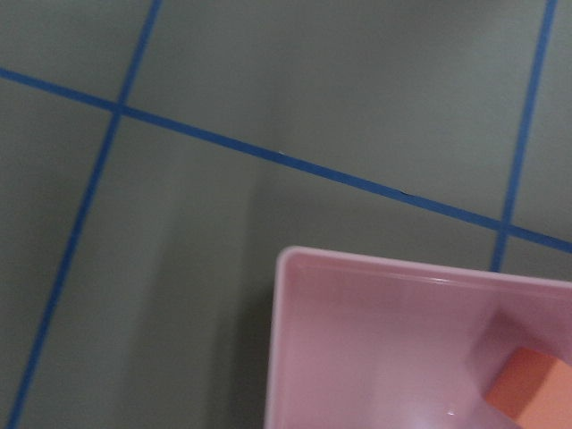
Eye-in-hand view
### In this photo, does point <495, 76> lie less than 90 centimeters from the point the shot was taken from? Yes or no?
Yes.

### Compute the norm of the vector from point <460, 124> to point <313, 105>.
Best guess: 14.8 centimeters.

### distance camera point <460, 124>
About 41.4 centimeters from the camera.

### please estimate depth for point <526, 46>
Roughly 42.0 centimeters.

